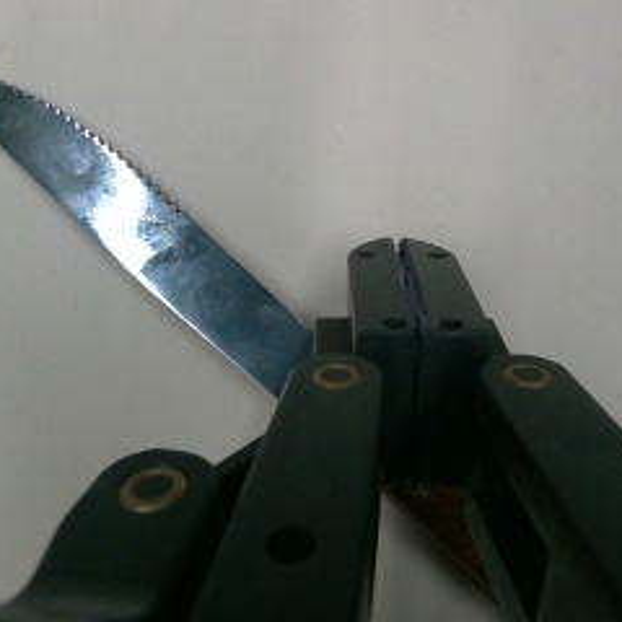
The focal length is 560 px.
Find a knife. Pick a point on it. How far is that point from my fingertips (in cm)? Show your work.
Where the fingertips would meet: at (382, 286), depth ≈ 10.8 cm
Knife: at (125, 216), depth ≈ 10.9 cm
Forward = object depth − fingertip depth = 10.9 − 10.8 = 0.1 cm
Right of the fingertips ≈ -5.0 cm
Down from the fingertips ≈ -1.4 cm
Distance = √(forward² + right² + down²) = √(0.1² + (-5.0)² + (-1.4)²) = 5.2 cm
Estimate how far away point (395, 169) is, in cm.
11.3
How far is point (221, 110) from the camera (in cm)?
11.2
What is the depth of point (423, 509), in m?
0.093
